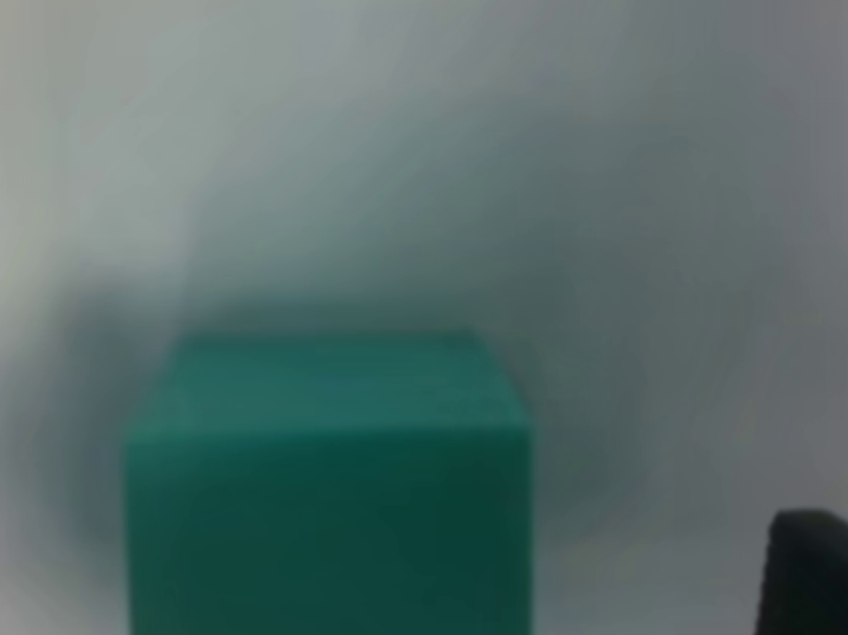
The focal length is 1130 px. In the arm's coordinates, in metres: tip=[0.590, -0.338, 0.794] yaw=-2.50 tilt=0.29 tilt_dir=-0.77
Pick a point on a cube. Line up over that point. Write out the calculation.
Cube: at (329, 537)
Spot straight below the gripper: (344, 578)
Offset right in the image: about -0.002 m
Offset up in the image: about 0.008 m
Image right, in the arm's axes = (cos(yaw), sin(yaw)) = (cos(-2.50), sin(-2.50)) = (-0.801, -0.598)
Image up, in the arm's axes = (-sin(yaw), cos(yaw)) = (0.598, -0.801)
Move = offset right * image right + offset up * image up = -0.002 * (-0.801, -0.598) + 0.008 * (0.598, -0.801) = (0.006, -0.005) m
Target = tip + move = (0.590, -0.338) + (0.006, -0.005) = (0.596, -0.343) m
Distance to move = sqrt(0.006^2 + (-0.005)^2) = 0.008 m
Lined up before moving (within 0.02 m)? 0.008 < 0.02, so yes
